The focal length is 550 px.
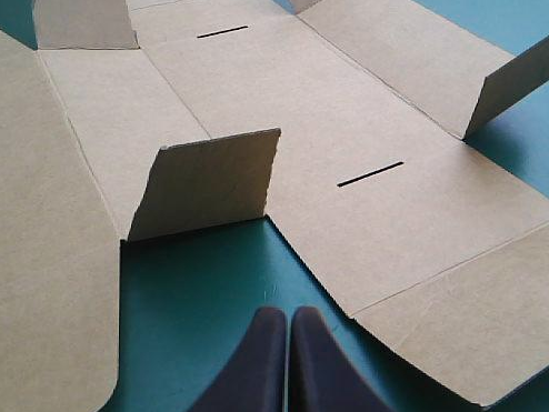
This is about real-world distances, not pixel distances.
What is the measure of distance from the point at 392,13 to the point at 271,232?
33.2cm

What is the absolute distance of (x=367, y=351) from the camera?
30.4cm

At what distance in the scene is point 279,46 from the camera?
0.569m

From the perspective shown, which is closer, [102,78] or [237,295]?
[237,295]

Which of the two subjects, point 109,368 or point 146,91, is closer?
point 109,368

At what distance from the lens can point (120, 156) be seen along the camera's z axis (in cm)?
42.9

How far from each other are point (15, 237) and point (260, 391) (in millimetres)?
325

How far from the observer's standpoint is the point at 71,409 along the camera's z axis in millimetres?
276

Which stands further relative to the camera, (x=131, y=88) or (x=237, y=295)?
(x=131, y=88)

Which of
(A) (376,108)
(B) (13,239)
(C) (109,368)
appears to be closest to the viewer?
(C) (109,368)

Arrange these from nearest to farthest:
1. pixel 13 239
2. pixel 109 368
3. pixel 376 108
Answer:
pixel 109 368 → pixel 13 239 → pixel 376 108

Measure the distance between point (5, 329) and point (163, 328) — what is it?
0.286 ft

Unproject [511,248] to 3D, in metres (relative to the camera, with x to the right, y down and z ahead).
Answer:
(0.155, 0.028, 0.360)

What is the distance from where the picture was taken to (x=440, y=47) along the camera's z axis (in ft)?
1.757

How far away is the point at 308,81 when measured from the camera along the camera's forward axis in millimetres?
517

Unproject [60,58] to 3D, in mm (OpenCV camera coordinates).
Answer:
(-205, -142, 531)

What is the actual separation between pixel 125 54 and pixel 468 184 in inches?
13.80

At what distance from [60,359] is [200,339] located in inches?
2.91

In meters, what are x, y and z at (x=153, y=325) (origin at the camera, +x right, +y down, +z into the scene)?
(-0.069, 0.068, 0.315)

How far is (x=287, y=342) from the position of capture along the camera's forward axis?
0.346 feet

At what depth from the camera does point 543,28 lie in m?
0.609

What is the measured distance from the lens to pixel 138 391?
286 millimetres

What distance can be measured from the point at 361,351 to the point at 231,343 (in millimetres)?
72
